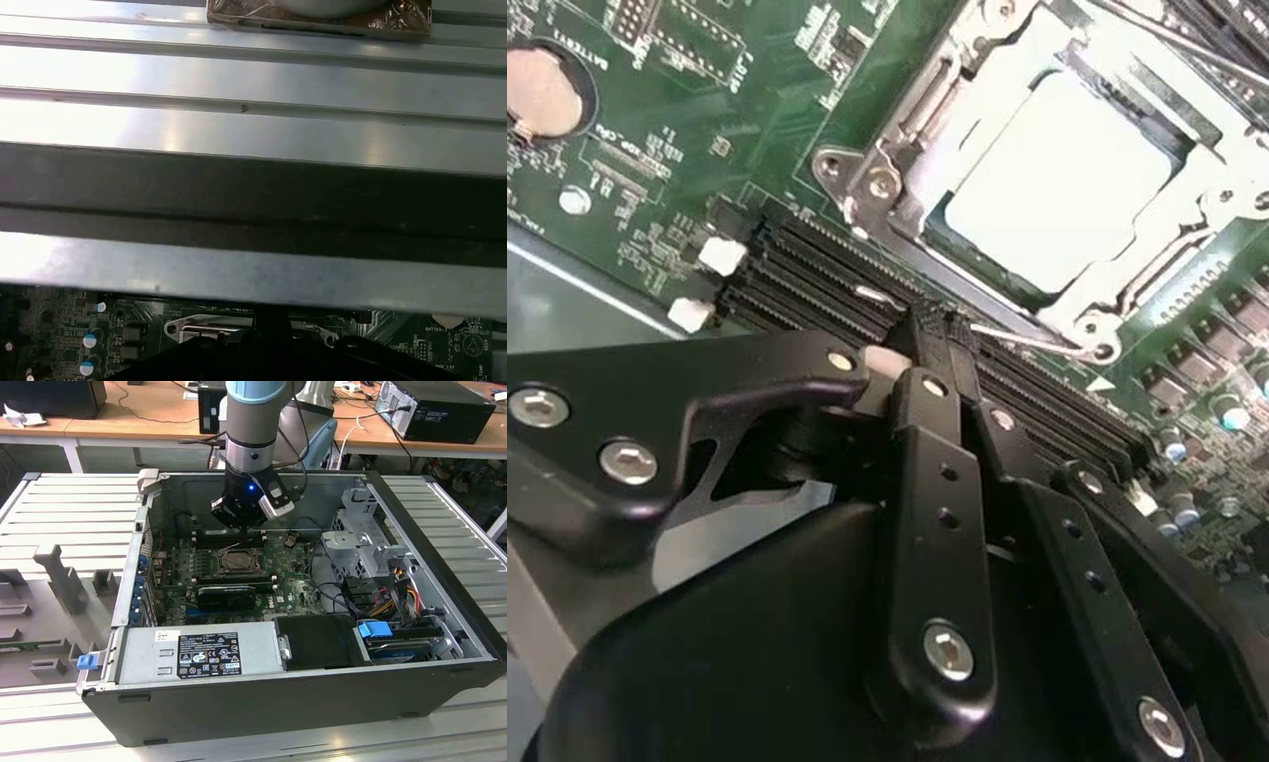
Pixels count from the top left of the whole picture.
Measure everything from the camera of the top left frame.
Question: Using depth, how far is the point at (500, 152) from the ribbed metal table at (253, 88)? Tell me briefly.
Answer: Straight line: 18.0 cm.

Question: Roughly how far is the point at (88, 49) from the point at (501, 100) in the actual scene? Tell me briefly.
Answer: Close to 30.4 cm.

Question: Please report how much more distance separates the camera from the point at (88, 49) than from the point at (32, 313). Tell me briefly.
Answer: 4.2 cm more distance.

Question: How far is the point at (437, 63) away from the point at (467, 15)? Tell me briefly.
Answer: 4.5 cm

